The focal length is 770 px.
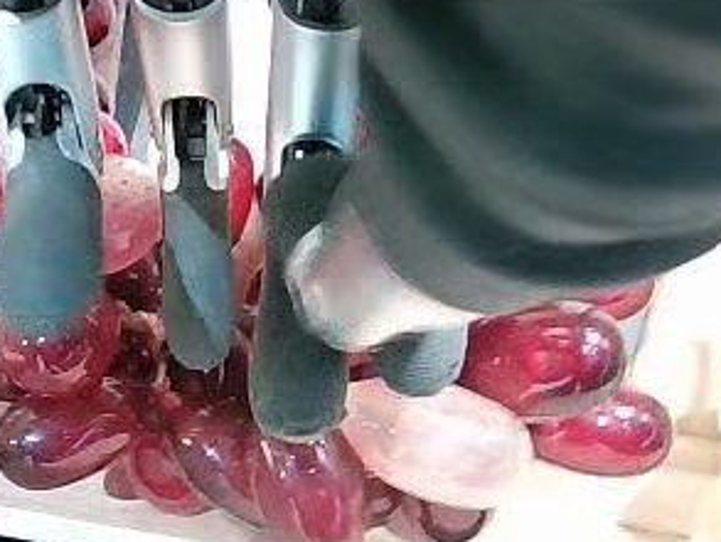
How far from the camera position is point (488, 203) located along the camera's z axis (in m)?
0.066

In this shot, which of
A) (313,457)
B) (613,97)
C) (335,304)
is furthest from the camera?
(313,457)

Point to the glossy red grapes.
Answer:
[47, 388]

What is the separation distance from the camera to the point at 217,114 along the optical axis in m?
0.133

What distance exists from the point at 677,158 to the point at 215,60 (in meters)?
0.089

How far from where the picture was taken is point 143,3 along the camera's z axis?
119 millimetres

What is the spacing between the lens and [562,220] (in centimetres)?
6.5

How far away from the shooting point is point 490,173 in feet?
0.211

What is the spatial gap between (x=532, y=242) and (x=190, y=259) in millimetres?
77

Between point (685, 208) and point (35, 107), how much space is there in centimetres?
8.3

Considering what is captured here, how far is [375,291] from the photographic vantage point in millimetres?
87

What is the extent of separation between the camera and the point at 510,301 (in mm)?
76

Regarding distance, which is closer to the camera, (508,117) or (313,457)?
(508,117)

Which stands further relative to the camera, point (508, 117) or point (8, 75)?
point (8, 75)

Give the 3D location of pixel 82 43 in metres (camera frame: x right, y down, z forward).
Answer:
(-0.040, -0.032, 0.109)

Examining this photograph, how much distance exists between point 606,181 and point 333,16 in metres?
0.072

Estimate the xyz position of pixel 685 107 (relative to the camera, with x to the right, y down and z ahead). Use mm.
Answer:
(21, -11, 56)

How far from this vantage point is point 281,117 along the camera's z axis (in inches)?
5.17
